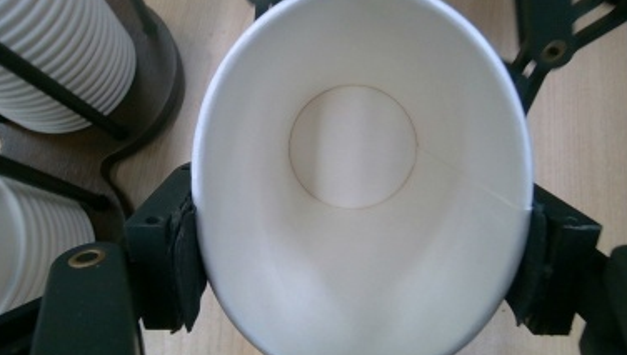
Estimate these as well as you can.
(1) Taking depth into account, what's the distance between the spot at <551, 109> and the spot at <522, 294>? (Unit: mm) Roughly is fine. Spell it out.
Solution: one hundred eighty-one millimetres
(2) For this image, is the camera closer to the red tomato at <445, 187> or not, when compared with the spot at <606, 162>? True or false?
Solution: not in the image
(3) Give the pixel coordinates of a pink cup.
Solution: can't see any pink cup
